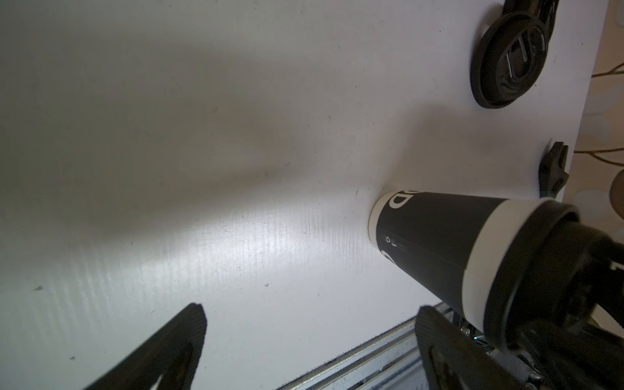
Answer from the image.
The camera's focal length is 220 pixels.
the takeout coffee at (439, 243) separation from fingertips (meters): 0.099
